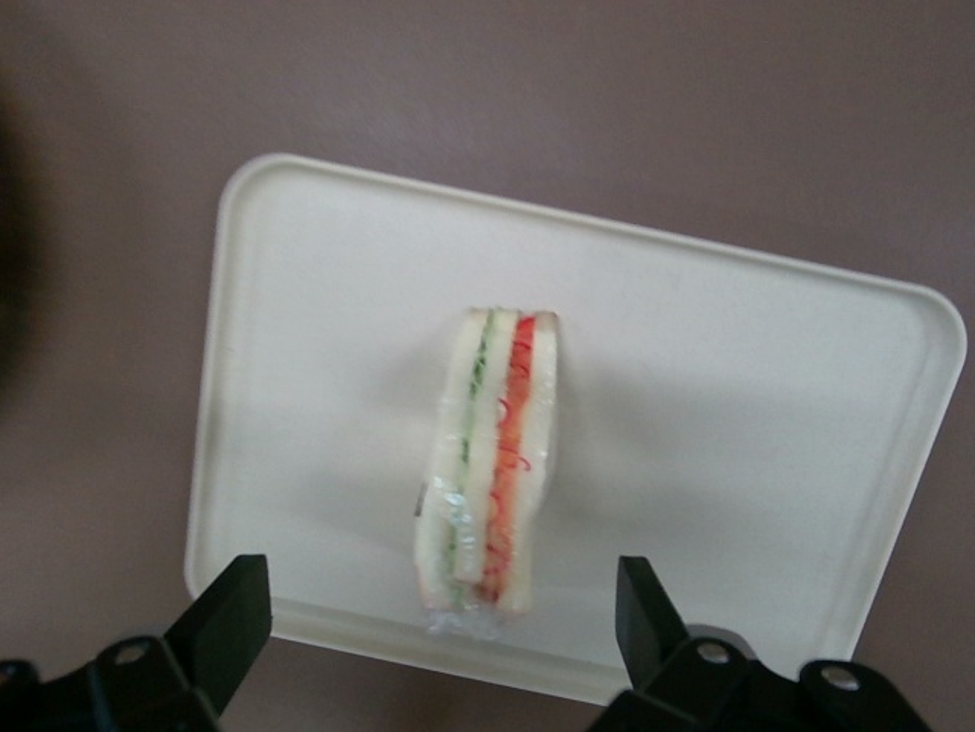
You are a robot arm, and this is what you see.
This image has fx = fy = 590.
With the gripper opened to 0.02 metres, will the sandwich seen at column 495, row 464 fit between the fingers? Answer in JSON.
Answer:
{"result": false}
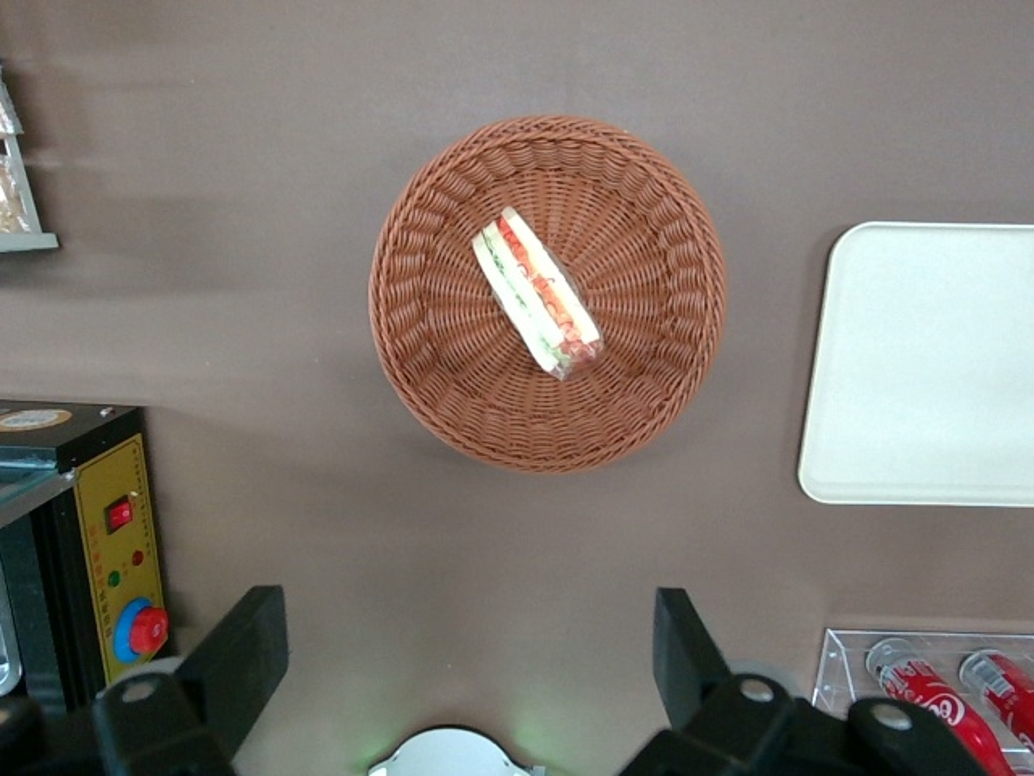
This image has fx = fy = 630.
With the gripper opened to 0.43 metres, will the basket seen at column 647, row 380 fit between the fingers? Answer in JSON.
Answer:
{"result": true}
